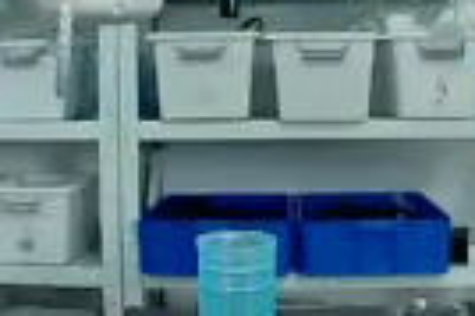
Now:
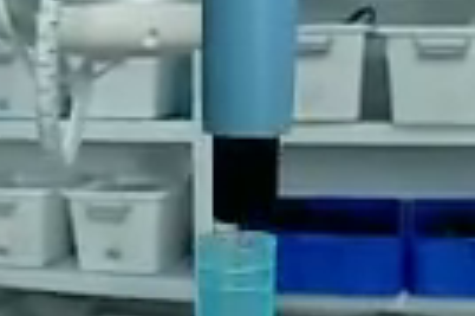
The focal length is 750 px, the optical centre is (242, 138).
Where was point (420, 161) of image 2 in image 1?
[304, 154]
